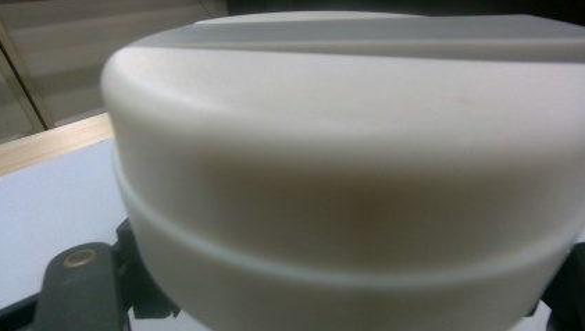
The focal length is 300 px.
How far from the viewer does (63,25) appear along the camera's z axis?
3.484 feet

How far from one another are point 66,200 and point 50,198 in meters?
0.011

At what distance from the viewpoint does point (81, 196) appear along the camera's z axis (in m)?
0.190

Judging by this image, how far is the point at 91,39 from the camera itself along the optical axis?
1141mm

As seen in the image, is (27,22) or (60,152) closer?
(60,152)

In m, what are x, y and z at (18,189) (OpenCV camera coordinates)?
(-0.178, 0.016, 0.194)

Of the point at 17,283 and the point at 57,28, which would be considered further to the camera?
the point at 57,28

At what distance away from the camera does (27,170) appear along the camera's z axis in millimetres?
210

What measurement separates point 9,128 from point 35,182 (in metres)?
1.204

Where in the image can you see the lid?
[345, 171]

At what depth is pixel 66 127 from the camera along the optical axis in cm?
30.4

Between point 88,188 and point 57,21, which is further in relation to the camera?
point 57,21

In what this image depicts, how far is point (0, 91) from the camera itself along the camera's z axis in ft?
3.291

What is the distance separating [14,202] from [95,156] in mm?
55

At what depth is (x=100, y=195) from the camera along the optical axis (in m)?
0.191

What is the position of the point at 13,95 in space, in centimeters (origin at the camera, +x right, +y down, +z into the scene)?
(-96.3, -24.2, 103.1)

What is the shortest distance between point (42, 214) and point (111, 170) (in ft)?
0.158

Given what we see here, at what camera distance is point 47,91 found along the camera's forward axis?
1100 millimetres
